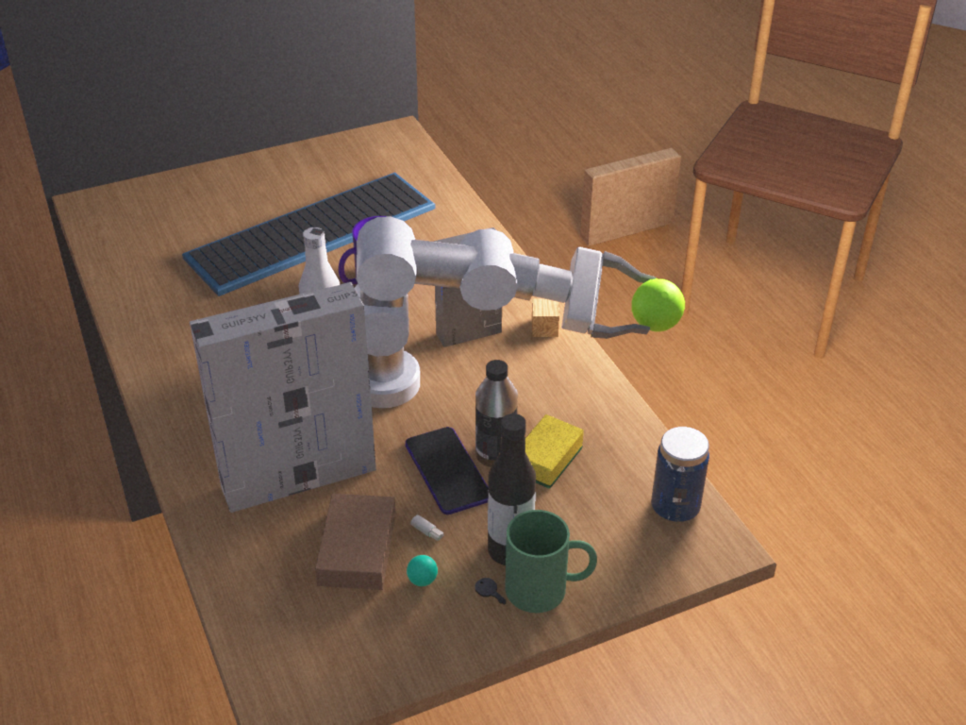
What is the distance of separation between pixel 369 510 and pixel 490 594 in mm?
200

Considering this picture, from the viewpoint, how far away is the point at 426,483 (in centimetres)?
175.5

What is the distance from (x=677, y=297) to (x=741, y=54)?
302.9cm

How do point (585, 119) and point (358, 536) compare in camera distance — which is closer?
point (358, 536)

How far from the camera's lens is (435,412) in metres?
1.873

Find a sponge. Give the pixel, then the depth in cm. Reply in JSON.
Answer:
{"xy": [552, 448], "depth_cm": 176.3}

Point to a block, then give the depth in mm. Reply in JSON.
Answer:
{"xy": [545, 318], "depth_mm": 1981}

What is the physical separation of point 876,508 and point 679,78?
204.6 cm

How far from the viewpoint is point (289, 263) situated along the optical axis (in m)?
2.133

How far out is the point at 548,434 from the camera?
1.784m

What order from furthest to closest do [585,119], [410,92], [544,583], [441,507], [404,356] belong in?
[585,119] → [410,92] → [404,356] → [441,507] → [544,583]

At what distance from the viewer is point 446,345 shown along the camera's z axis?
198.3 cm

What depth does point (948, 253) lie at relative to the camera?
366.8 centimetres

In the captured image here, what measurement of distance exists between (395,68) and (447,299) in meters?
0.710

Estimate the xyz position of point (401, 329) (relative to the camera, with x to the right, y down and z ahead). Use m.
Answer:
(-0.116, -0.046, 1.790)

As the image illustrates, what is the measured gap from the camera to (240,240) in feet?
7.126

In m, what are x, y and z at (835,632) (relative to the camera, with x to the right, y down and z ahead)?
(0.738, 0.566, 2.648)

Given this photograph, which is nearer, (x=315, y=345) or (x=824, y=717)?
(x=315, y=345)

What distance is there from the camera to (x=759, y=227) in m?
3.762
